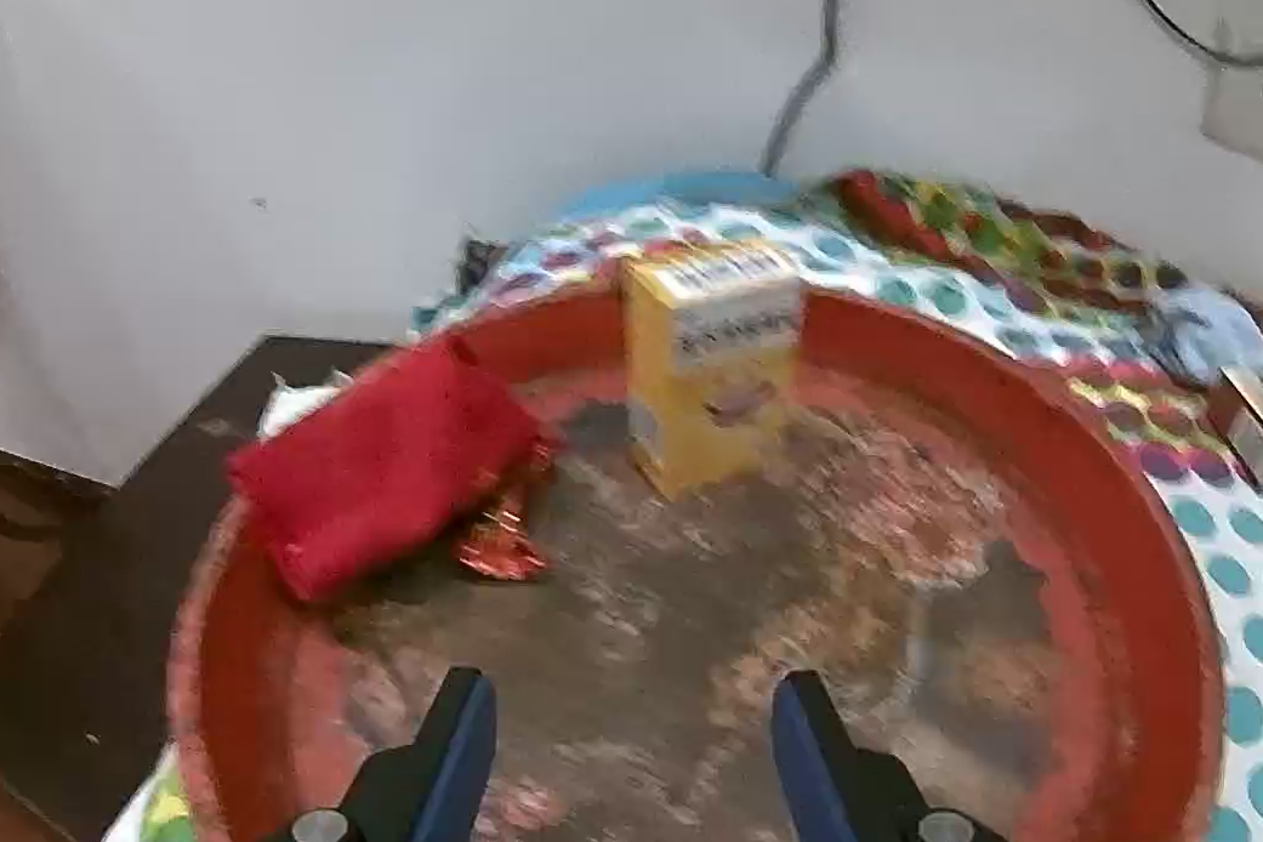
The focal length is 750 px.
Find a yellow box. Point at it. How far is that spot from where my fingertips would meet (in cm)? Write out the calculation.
Where the fingertips would meet: at (629, 674), depth ≈ 13.1 cm
Yellow box: at (707, 318), depth ≈ 22.4 cm
Ahead = object depth - fingertip depth = 22.4 - 13.1 = 9.3 cm
Right of the fingertips ≈ 2.4 cm
Down from the fingertips ≈ -8.4 cm
Distance = √(ahead² + right² + down²) = √(9.3² + 2.4² + (-8.4)²) = 12.8 cm
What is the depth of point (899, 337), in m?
0.300
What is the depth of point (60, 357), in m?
0.849
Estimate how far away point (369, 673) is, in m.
0.222
